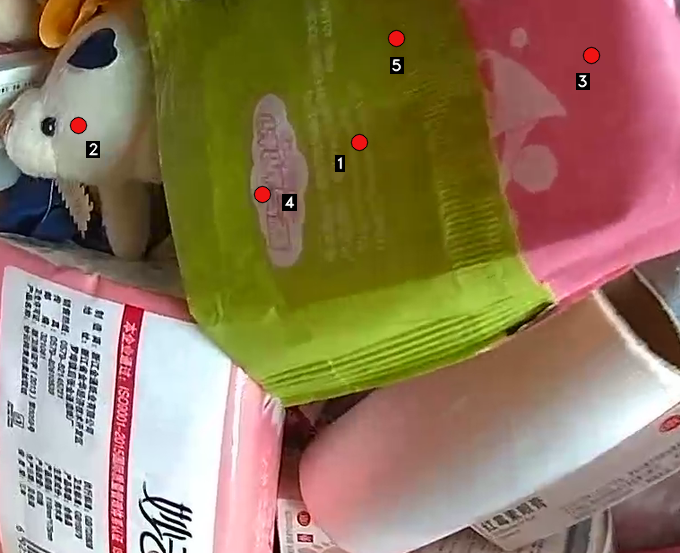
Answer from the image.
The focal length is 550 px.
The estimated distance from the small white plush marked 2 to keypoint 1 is 87 mm.
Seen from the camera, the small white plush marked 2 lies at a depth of 126 mm.
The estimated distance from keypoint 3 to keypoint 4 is 54 mm.
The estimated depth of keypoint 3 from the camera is 59 mm.
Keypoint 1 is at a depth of 77 mm.
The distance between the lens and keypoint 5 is 72 mm.
